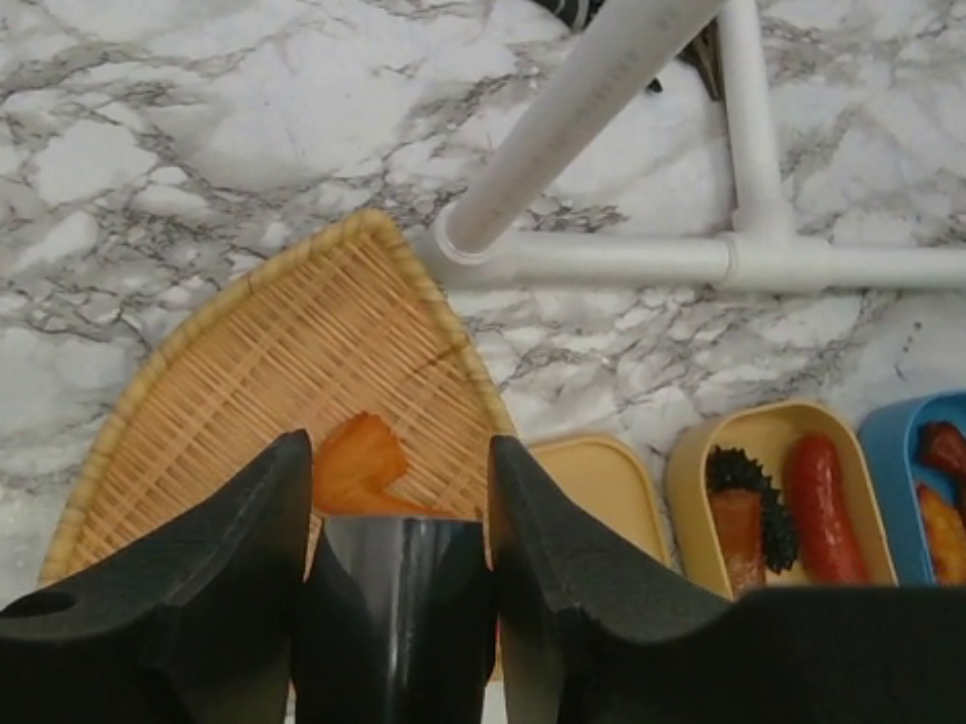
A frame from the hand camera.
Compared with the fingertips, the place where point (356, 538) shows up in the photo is lower.
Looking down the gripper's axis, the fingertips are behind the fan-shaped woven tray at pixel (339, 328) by 18.5 cm.
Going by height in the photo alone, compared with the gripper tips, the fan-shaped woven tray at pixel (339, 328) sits higher.
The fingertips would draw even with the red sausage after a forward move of 14.8 cm.
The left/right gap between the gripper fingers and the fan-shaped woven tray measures 4.1 cm to the left.
